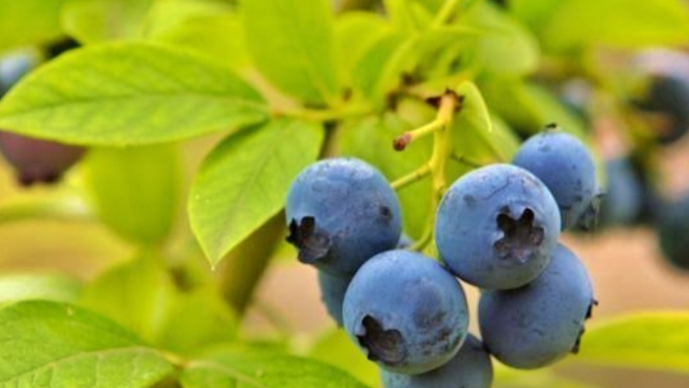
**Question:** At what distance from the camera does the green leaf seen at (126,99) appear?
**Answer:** 27.6 centimetres.

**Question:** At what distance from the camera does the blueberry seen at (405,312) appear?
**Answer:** 24.7 centimetres.

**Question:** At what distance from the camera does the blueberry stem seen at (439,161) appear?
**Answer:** 26.4 centimetres.

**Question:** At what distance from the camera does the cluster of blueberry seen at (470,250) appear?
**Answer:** 24.8 centimetres.

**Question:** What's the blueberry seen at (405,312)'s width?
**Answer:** About 1.5 centimetres.

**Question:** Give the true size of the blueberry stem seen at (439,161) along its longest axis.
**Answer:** Looks like 2.0 centimetres.

